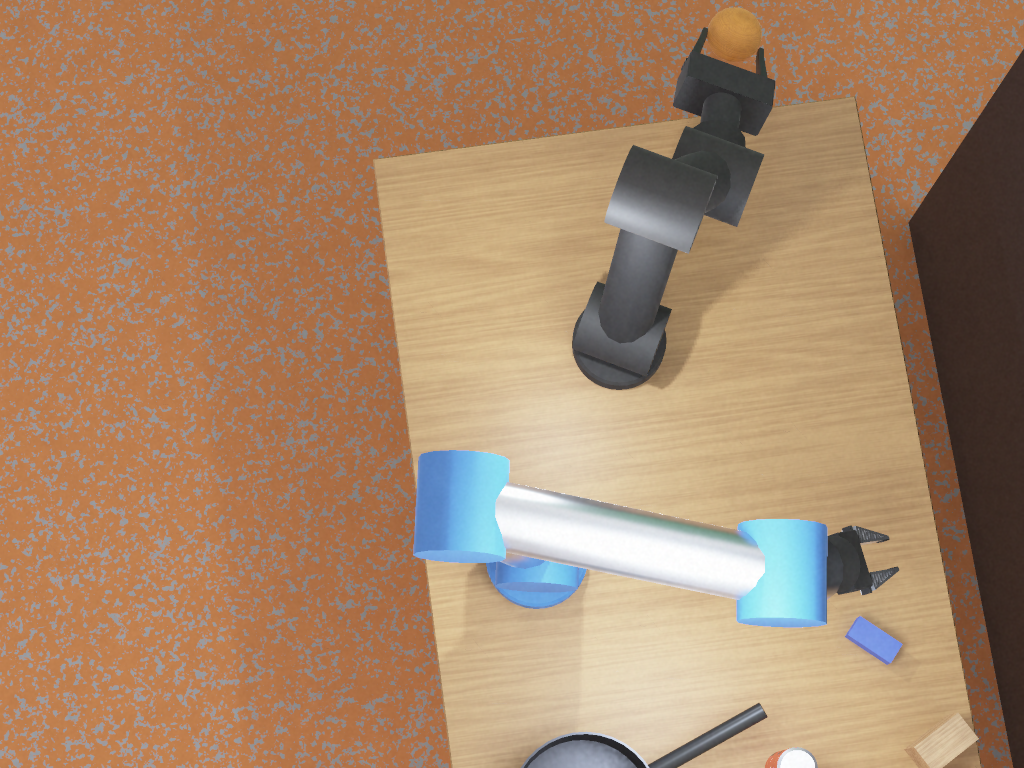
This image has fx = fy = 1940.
1. Estimate depth: the block at column 941, row 742.
2.58 meters
2. Checking: how far is the point at column 57, row 731 from my camera right now?
3.39 meters
3. What is the Euclidean distance between the block at column 941, row 742 and the point at column 57, row 731?
1.59 meters
4. Give the 3D distance separating the point at column 737, row 55 and the point at column 645, row 6.
1.01 meters
